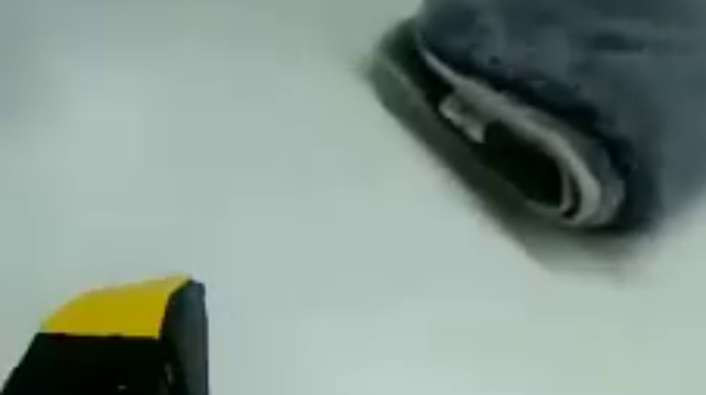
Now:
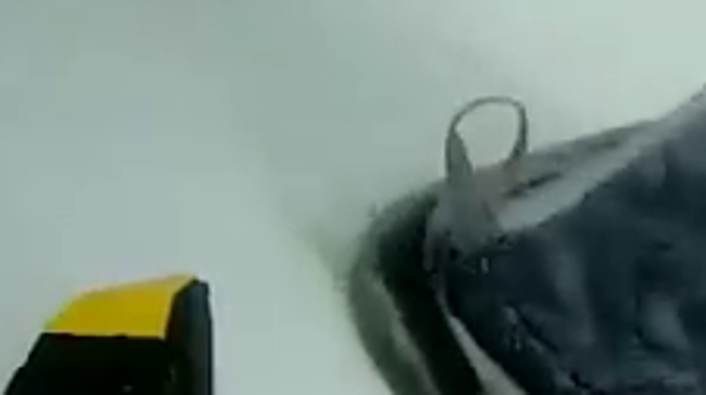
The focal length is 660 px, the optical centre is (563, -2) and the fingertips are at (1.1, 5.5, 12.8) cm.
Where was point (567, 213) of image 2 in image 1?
out of view
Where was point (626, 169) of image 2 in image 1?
out of view
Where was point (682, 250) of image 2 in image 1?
[569, 5]
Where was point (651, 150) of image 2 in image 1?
out of view
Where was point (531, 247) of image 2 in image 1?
[461, 3]
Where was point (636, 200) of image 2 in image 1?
out of view
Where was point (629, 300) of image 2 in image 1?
[530, 27]
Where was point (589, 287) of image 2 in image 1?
[502, 22]
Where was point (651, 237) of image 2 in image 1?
[545, 0]
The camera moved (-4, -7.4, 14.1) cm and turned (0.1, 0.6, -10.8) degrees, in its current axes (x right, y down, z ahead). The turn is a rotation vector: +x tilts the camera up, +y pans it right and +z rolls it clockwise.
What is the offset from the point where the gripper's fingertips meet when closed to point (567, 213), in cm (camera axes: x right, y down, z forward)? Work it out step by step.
Same point in image 1: out of view, so can't triangulate
Depth ≈ 18.4 cm
Right of the camera ≈ 0.1 cm
Down from the camera ≈ 6.2 cm
Offset = (right, down, depth) - fingertips = (0.1, 6.2, 18.4) - (1.1, 5.5, 12.8) = (-1.0, 0.7, 5.6) cm
Would the fingertips close on that exact spot? no
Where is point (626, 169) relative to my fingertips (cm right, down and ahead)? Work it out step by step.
Same point in image 1: out of view, so can't triangulate
Depth ≈ 20.4 cm
Right of the camera = (x - centre x) * depth / focal length = (626 - 563) * 20.4 / 660 = 1.9 cm
Down from the camera = (y - centre y) * depth / focal length = (169 - (-2)) * 20.4 / 660 = 5.3 cm
Offset = (right, down, depth) - fingertips = (1.9, 5.3, 20.4) - (1.1, 5.5, 12.8) = (0.8, -0.2, 7.6) cm
Would the fingertips close on that exact spot? no
